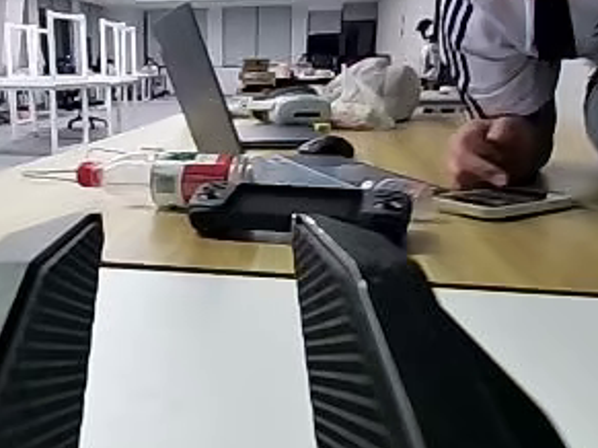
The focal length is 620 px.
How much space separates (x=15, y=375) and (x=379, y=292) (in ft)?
0.13

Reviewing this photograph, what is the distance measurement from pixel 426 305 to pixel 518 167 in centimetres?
80.8

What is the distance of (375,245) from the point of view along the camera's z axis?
0.09 m

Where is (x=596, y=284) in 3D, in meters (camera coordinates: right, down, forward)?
(0.213, 0.043, 0.489)

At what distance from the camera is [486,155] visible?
83.5cm

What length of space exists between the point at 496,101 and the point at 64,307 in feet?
2.71

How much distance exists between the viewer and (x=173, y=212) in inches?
25.08

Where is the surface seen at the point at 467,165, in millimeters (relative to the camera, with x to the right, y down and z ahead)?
(213, -76, 835)

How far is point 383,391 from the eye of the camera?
0.211 feet

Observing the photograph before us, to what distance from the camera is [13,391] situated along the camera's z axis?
6.2 cm

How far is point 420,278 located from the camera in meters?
0.08

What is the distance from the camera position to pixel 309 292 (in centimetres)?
9.5

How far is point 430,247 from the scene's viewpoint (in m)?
0.57

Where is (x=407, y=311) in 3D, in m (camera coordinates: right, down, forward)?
(0.012, 0.010, 0.071)

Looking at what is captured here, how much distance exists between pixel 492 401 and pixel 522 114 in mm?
826

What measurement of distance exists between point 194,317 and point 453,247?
277 mm

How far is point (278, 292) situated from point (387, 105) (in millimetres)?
1291

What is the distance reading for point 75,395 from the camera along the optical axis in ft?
0.27
